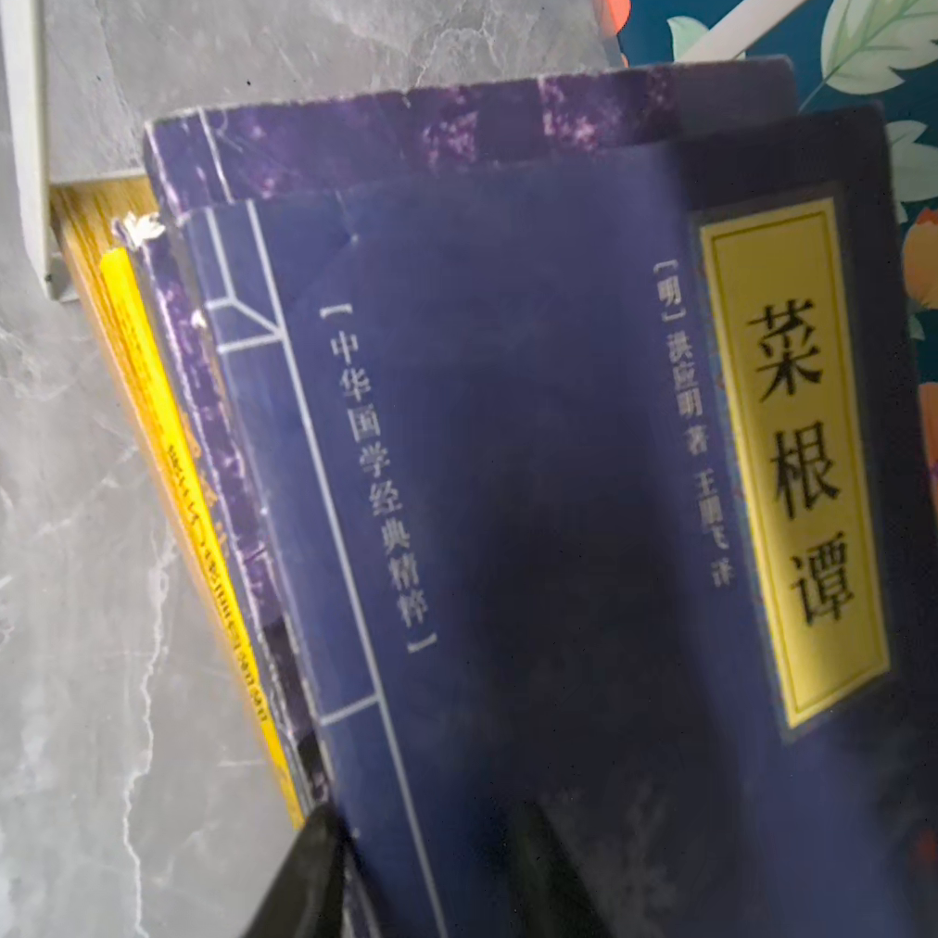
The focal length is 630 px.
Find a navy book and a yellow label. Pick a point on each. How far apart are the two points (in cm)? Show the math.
Navy book: pixel (569, 379), depth ≈ 9.7 cm
Yellow label: pixel (773, 263), depth ≈ 11.2 cm
Gap in the image plane ≈ 4.5 cm
Depth gap = 11.2 − 9.7 = 1.5 cm
Total distance = √(gap in the image plane² + depth gap²) = √(4.5² + 1.5²) = 4.7 cm
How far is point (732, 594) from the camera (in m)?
0.109
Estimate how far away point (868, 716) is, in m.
0.121
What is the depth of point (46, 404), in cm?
15.8
